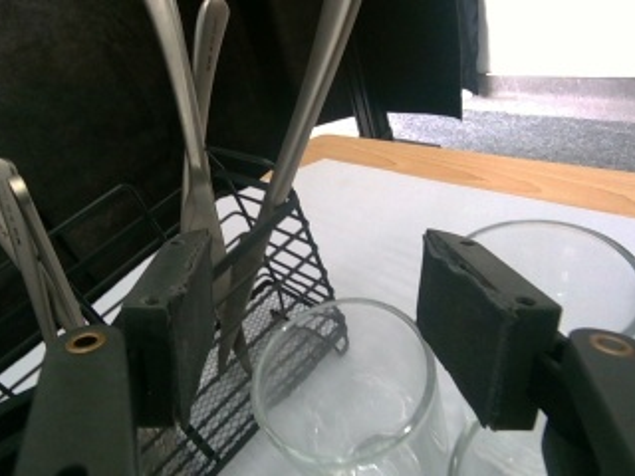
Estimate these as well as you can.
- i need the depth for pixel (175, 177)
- About 46.3 inches.
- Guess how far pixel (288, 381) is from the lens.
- About 6.6 inches.
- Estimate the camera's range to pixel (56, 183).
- About 38.2 inches.
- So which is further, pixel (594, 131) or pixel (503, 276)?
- Pixel (594, 131).
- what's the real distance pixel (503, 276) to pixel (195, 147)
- About 7.2 inches.
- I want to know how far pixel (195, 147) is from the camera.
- About 8.9 inches.
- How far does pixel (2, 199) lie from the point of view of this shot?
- About 6.8 inches.
